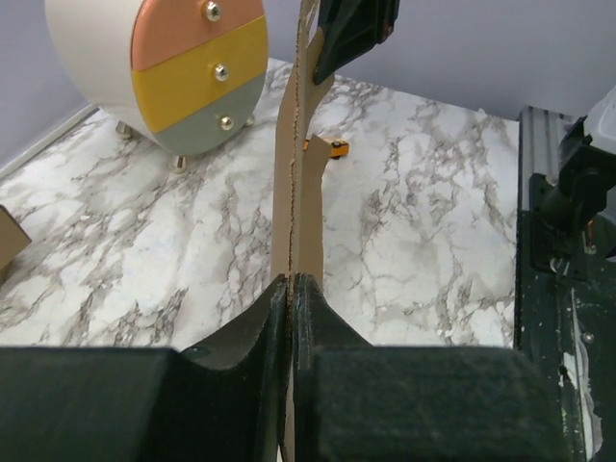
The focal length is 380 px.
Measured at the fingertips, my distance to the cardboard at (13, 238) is 41 centimetres.
